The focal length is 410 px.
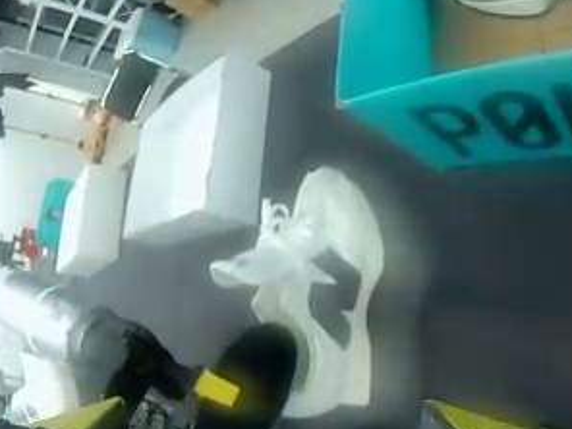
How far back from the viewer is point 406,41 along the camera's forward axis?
0.41m

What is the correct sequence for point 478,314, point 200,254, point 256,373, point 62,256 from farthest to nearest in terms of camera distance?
point 62,256
point 200,254
point 256,373
point 478,314

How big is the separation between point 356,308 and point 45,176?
15.013ft

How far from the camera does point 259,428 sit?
0.34 m

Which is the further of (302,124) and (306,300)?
(302,124)

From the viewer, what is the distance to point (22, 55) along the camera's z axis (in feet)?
12.89

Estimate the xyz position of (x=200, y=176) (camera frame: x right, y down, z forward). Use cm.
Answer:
(-14.3, -6.4, 66.8)

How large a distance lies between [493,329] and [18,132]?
4907mm

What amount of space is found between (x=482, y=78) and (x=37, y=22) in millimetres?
4937

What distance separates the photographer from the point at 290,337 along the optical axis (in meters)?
0.41

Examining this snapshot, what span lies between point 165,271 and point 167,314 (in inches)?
3.96

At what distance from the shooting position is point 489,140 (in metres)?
0.32

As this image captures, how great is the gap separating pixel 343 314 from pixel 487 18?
0.38 metres

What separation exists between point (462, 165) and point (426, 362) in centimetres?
20.4

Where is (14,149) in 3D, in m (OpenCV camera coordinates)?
(-3.020, -0.805, 3.813)

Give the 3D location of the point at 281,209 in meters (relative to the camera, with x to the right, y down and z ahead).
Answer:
(-0.006, -0.006, 0.472)

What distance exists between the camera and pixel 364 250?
44.5cm

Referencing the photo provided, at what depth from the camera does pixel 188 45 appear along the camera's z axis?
3.29 metres

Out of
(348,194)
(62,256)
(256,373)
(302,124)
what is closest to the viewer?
(256,373)

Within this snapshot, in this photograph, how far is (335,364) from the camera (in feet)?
1.29

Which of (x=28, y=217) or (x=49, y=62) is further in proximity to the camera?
(x=49, y=62)

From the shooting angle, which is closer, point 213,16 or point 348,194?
point 348,194

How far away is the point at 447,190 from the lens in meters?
0.41
